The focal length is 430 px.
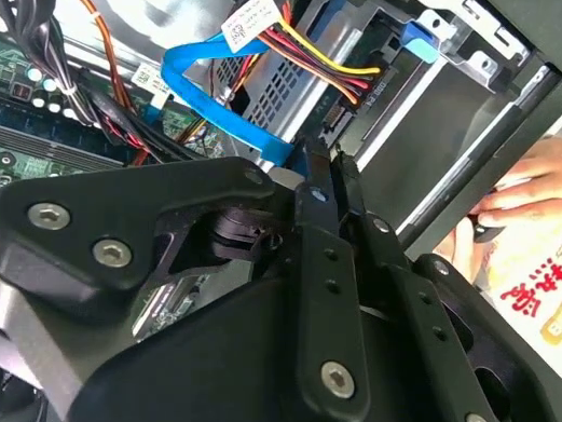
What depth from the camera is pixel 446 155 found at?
0.699 feet

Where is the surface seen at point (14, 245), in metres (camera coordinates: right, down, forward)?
(-0.040, 0.005, 0.064)

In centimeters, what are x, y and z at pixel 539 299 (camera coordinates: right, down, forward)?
(39.5, 13.5, 64.2)

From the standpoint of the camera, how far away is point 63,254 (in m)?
0.07

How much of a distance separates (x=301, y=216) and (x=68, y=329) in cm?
5.6

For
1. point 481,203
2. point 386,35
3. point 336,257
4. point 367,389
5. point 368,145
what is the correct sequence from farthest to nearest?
point 481,203 > point 368,145 > point 386,35 > point 336,257 > point 367,389

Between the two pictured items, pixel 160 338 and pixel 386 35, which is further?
pixel 386 35

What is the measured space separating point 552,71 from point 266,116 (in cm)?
13.1

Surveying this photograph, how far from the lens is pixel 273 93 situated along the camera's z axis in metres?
0.21

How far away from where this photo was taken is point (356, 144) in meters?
0.20

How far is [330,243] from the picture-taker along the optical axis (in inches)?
3.74

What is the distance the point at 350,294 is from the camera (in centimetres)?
8.2

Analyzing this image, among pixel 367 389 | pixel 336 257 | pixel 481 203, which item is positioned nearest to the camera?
pixel 367 389

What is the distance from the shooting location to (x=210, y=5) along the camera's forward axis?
0.28 metres

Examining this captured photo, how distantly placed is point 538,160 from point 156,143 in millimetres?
388

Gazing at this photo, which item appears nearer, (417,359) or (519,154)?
(417,359)

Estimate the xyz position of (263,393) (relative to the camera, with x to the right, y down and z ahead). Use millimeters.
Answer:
(-3, 27, 65)

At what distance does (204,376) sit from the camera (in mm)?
63

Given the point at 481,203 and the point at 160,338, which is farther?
the point at 481,203

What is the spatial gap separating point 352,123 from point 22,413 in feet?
1.06

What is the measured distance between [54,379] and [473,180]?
194 mm

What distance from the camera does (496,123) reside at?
0.19m
